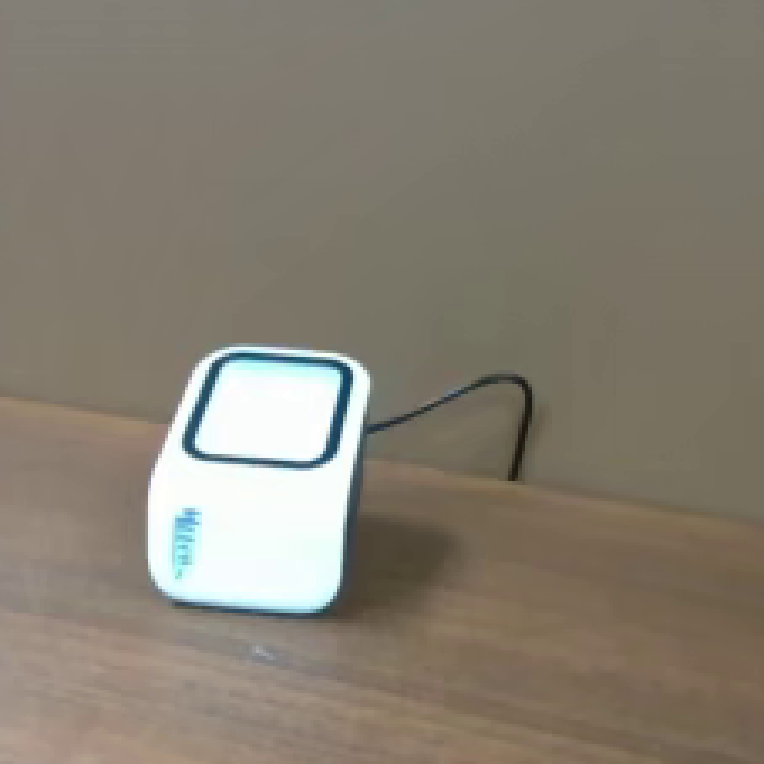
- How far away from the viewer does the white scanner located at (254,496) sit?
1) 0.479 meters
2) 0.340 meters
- 1
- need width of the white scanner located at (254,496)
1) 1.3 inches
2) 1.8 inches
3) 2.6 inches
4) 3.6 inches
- 4
